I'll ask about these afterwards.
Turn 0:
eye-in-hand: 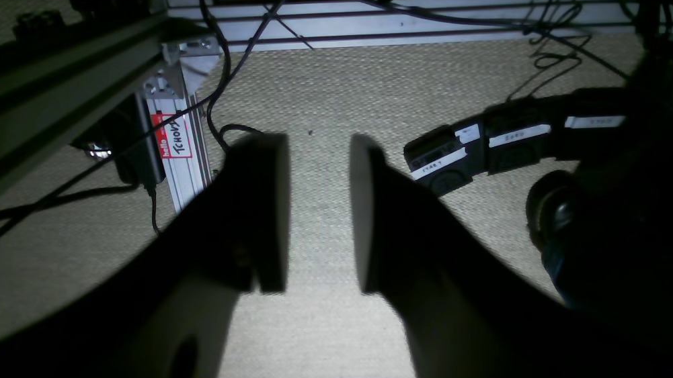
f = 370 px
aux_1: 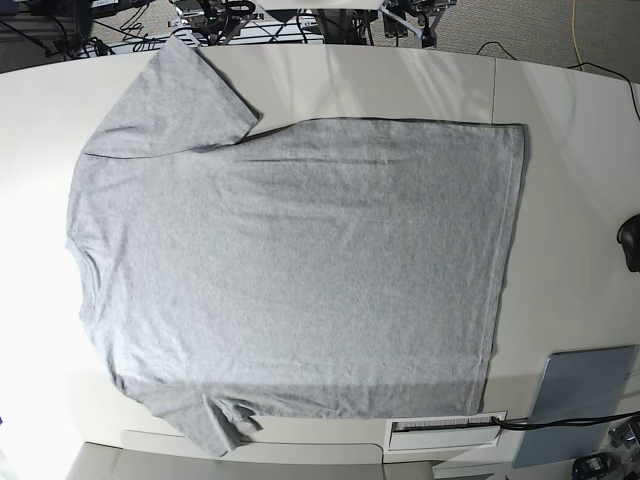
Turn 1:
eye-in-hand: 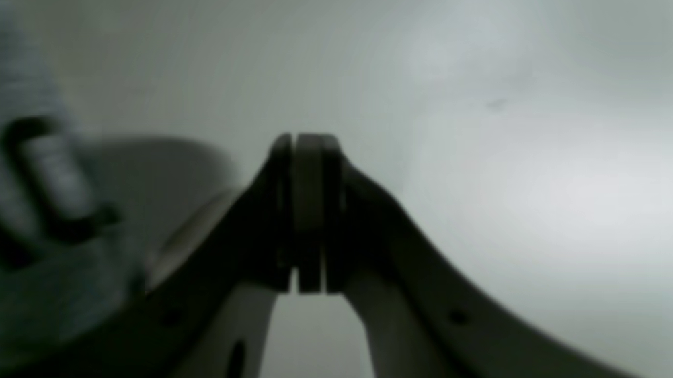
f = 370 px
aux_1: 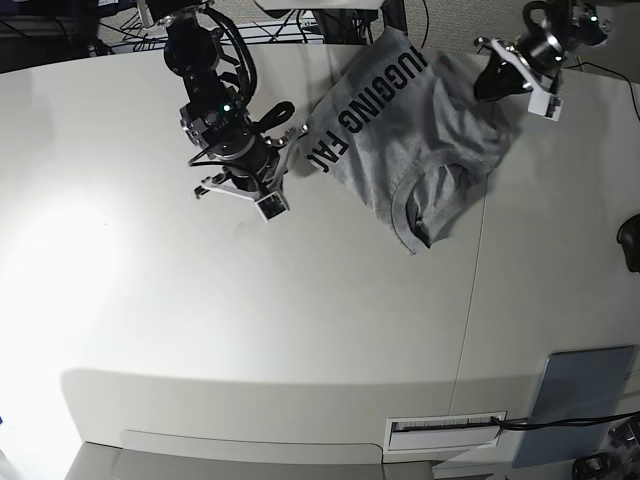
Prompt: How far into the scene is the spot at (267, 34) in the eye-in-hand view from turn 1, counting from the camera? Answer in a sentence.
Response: The spot at (267, 34) in the eye-in-hand view from turn 1 appears at a camera distance of 113 millimeters.

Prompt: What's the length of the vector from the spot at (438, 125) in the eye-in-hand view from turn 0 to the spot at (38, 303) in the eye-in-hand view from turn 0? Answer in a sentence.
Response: The real-world distance between the spot at (438, 125) in the eye-in-hand view from turn 0 and the spot at (38, 303) in the eye-in-hand view from turn 0 is approximately 1054 millimeters.

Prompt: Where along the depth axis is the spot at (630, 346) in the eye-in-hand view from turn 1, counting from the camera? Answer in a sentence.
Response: Looking through the camera, the spot at (630, 346) in the eye-in-hand view from turn 1 is about 147 millimeters away.

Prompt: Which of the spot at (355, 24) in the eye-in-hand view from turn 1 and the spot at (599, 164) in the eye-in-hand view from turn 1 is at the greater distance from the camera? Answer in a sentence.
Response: Depth comparison of the spot at (355, 24) in the eye-in-hand view from turn 1 and the spot at (599, 164) in the eye-in-hand view from turn 1: the farther is the spot at (599, 164) in the eye-in-hand view from turn 1.

